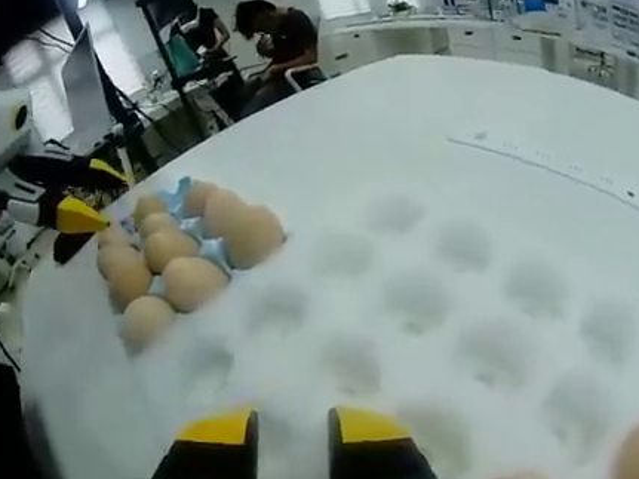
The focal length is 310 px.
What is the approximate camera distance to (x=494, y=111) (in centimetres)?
39.8

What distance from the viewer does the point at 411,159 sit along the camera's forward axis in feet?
1.083

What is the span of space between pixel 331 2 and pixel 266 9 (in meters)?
3.378

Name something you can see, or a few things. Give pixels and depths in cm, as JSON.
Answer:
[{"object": "white egg tray", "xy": [464, 283], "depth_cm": 15.7}]

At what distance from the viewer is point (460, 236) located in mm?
184

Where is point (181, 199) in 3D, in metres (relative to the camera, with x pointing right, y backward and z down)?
(-0.153, -0.324, -0.047)

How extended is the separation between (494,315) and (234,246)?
169 millimetres

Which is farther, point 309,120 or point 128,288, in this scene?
point 309,120

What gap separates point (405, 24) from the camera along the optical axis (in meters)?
2.565

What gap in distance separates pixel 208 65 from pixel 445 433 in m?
1.950

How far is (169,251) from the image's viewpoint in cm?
21.5

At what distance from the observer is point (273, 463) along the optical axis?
4.18 inches

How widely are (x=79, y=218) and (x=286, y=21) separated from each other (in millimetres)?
1910

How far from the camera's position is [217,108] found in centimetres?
201.0

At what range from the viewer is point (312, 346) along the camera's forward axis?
0.149 meters

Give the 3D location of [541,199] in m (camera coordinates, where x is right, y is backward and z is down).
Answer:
(0.205, -0.233, -0.041)

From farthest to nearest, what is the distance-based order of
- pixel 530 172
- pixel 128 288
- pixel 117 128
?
1. pixel 117 128
2. pixel 530 172
3. pixel 128 288

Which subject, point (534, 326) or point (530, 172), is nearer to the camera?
point (534, 326)
